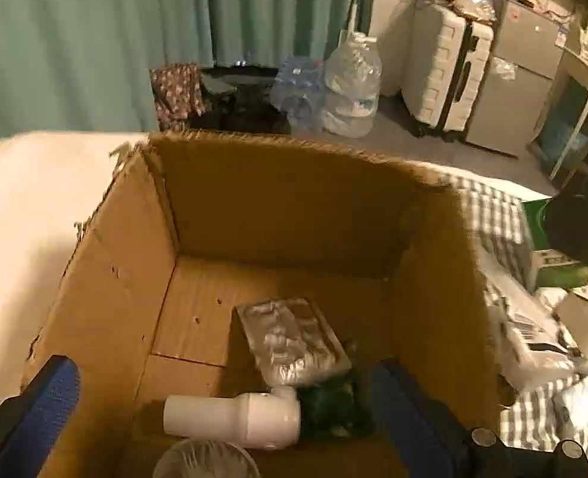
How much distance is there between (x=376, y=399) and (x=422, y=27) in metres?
1.775

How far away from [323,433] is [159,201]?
0.667 ft

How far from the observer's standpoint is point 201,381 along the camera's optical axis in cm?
24.5

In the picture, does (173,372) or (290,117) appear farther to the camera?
(290,117)

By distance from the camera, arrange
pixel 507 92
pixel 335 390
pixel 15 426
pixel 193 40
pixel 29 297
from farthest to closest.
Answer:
pixel 193 40 > pixel 507 92 > pixel 29 297 > pixel 335 390 > pixel 15 426

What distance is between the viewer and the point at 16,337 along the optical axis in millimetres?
256

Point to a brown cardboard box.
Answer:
[119,266]

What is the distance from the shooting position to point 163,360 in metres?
0.250

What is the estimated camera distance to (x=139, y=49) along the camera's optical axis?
1.047 metres

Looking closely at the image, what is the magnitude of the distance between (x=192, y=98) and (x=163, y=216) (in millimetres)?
1348

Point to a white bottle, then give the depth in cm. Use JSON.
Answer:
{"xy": [232, 418], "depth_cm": 20.2}

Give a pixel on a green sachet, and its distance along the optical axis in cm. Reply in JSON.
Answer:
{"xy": [333, 406], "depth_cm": 22.3}

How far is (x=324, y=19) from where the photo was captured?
5.485 ft

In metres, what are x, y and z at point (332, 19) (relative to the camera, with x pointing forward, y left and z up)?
(1.674, -0.251, 1.132)

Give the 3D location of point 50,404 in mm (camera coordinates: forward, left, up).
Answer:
(76, 64, -45)

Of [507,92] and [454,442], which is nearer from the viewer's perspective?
[454,442]

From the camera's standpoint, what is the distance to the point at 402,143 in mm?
1586

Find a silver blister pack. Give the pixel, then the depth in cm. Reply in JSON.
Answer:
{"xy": [289, 341], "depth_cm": 25.1}

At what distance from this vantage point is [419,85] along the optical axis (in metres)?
1.548

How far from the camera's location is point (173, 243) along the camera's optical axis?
294 mm

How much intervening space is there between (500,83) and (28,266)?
180.1 centimetres
